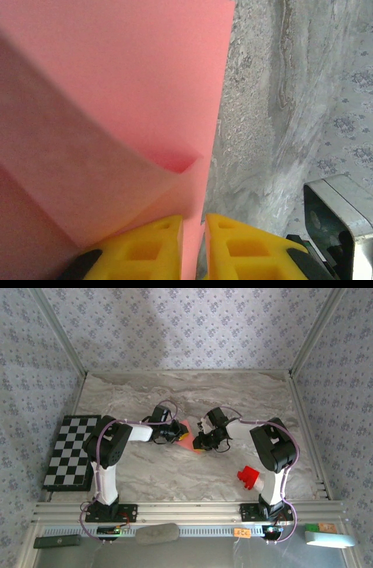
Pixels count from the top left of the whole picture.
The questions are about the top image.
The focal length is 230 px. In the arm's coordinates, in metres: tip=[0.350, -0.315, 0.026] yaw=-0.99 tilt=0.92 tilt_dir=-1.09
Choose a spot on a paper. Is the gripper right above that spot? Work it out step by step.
Paper: pixel (128, 87)
Going straight down, the gripper lands at: (176, 216)
Gap right in the image: about -0.012 m
Gap up in the image: about 0.058 m
Image right, in the arm's axes = (cos(yaw), sin(yaw)) = (cos(-0.99), sin(-0.99)) = (0.549, -0.836)
Image up, in the arm's axes = (-sin(yaw), cos(yaw)) = (0.836, 0.549)
Move = gap right * image right + gap up * image up = -0.012 * (0.549, -0.836) + 0.058 * (0.836, 0.549) = (0.042, 0.042) m
Goal = tip + move = (0.350, -0.315) + (0.042, 0.042) = (0.392, -0.273) m
Length of the move = sqrt(0.042^2 + 0.042^2) = 0.059 m
Lined up (within 0.02 m)? 0.059 >= 0.02, so no
